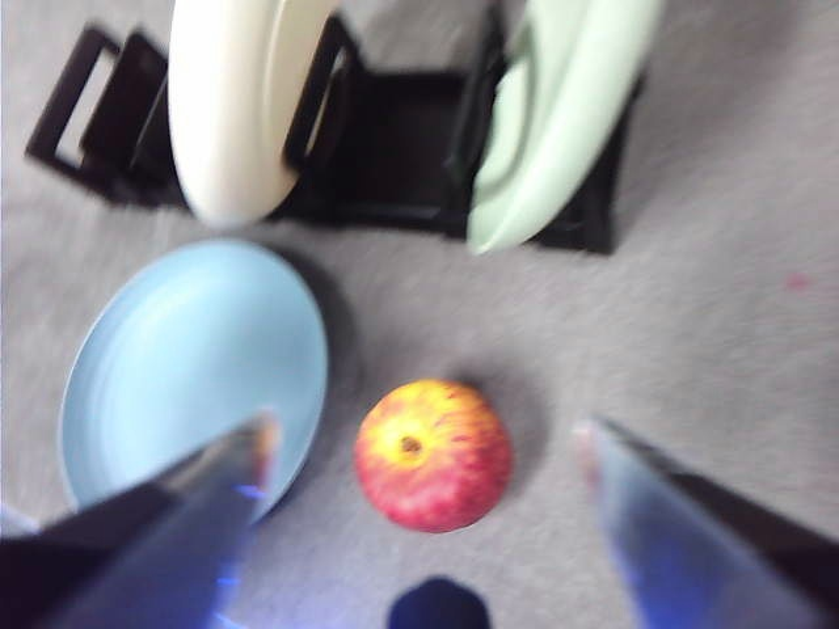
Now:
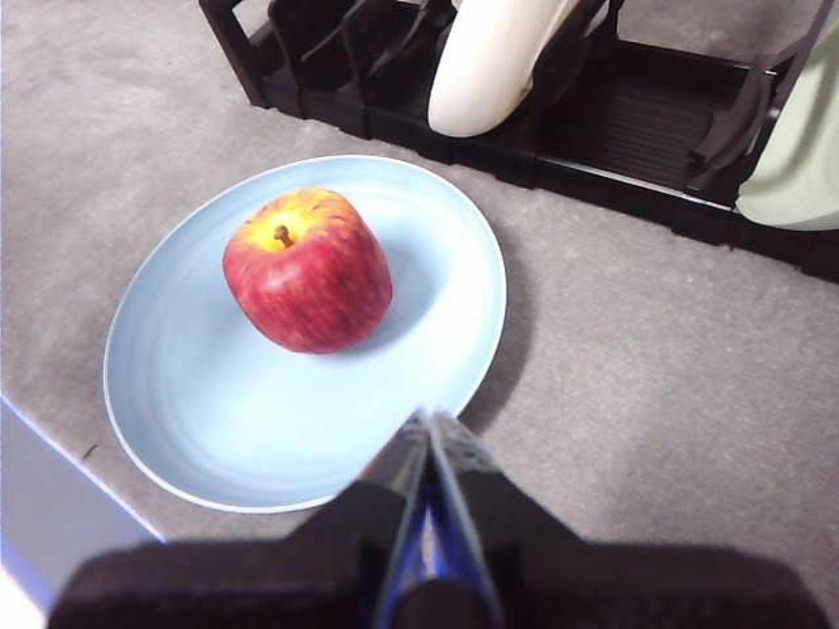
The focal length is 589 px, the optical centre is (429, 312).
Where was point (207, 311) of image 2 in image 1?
[128, 407]
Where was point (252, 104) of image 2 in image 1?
[111, 206]
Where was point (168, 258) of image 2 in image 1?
[84, 377]
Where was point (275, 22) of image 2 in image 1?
[90, 152]
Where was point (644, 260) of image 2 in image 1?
[432, 268]
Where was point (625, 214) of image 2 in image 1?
[413, 230]
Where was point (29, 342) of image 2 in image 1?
[14, 467]
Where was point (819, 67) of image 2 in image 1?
[526, 59]
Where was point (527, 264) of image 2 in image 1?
[350, 296]
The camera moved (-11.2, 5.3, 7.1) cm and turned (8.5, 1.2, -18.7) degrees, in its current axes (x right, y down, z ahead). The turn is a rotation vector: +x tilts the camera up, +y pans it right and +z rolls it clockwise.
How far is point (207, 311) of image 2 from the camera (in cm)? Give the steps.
Same point in image 1: (128, 407)
Lens distortion: small
Corrected for the turn = (128, 407) rotated by (-8.5, -1.2, 18.7) degrees = (76, 390)
Shift in x = 76 - 207 = -131 px
Pixels from centre = 76 - 429 = -353 px
Depth = (focal length * move right - pixels from centre * move ahead) / shift = (589 * (-11.2) - (-353) * 7.1) / (-131) = (-6596.8 - (-2506.3)) / (-131) = -4090.5 / (-131) = 31.2 cm
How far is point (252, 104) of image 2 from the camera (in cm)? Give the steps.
Same point in image 1: (111, 206)
Lens distortion: small
Corrected for the turn = (111, 206) rotated by (-8.5, -1.2, 18.7) degrees = (140, 196)
Shift in x = 140 - 252 = -112 px
Pixels from centre = 140 - 429 = -289 px
Depth = (focal length * move right - pixels from centre * move ahead) / shift = (589 * (-11.2) - (-289) * 7.1) / (-112) = (-6596.8 - (-2051.9)) / (-112) = -4544.9 / (-112) = 40.6 cm
